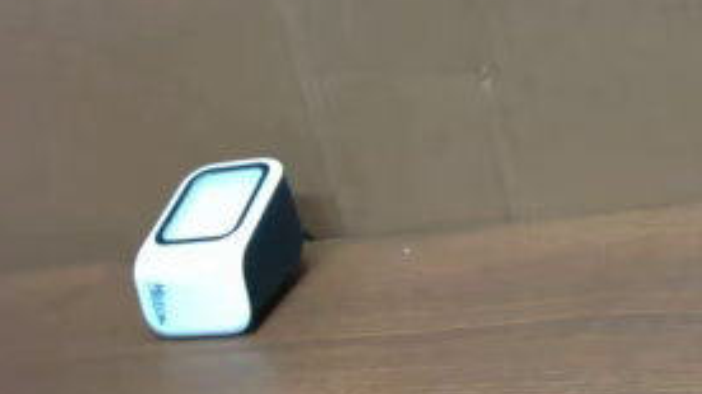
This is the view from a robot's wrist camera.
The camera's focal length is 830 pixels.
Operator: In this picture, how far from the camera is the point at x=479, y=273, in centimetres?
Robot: About 58.1 centimetres
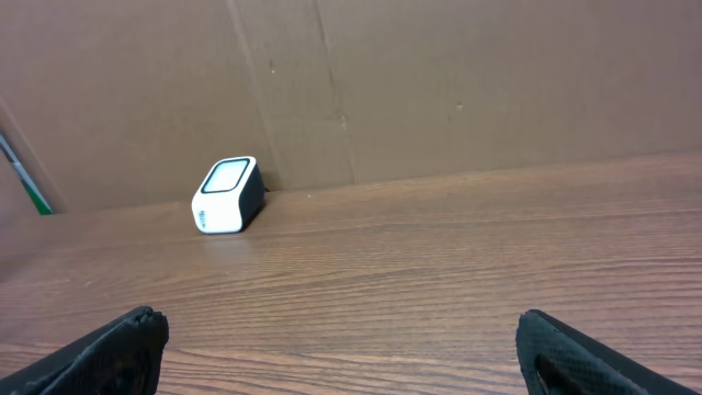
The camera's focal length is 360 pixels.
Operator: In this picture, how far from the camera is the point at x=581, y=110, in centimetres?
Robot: About 52.4 centimetres
